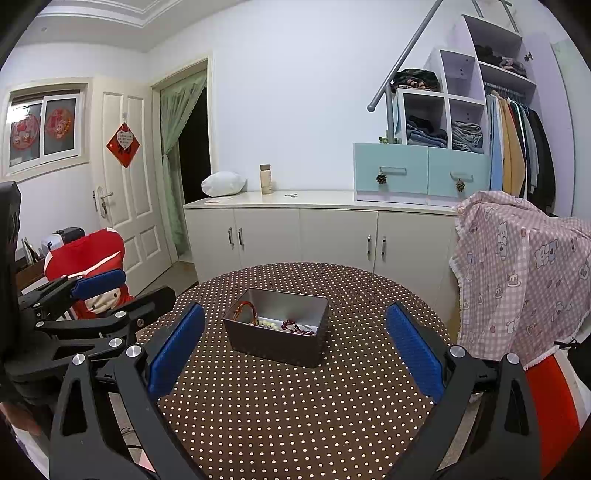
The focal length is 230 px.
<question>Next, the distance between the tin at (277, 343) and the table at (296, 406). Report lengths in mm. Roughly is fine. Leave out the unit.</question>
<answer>92</answer>
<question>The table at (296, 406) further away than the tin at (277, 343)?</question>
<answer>no</answer>
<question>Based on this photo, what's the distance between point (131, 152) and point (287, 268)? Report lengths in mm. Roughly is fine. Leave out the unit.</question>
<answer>1912</answer>
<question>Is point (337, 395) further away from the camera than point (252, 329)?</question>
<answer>no</answer>
